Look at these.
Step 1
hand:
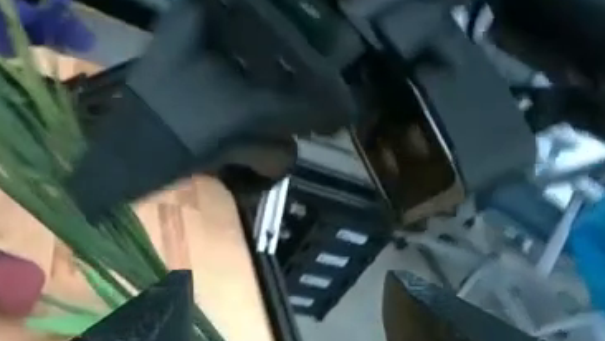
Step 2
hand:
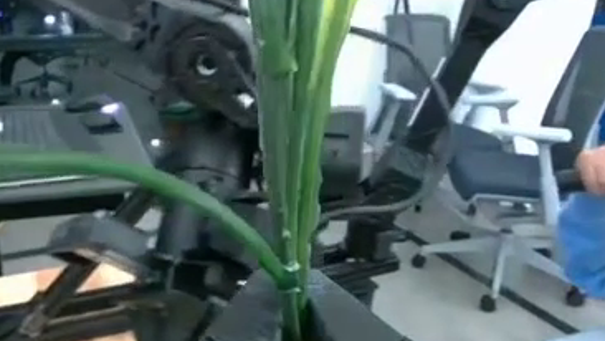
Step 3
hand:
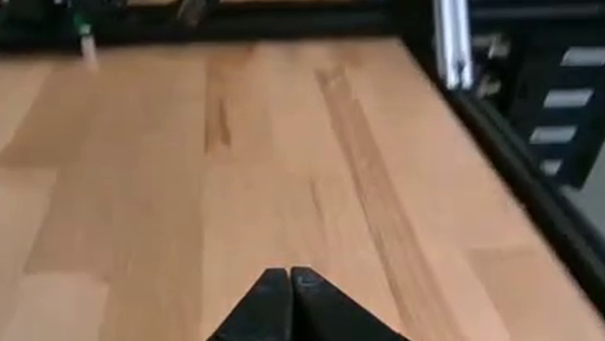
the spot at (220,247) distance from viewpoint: 11.5 inches.
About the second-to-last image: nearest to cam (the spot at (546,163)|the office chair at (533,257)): The spot at (546,163).
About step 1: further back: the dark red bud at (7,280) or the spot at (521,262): The spot at (521,262).
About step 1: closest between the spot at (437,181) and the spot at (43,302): The spot at (437,181).
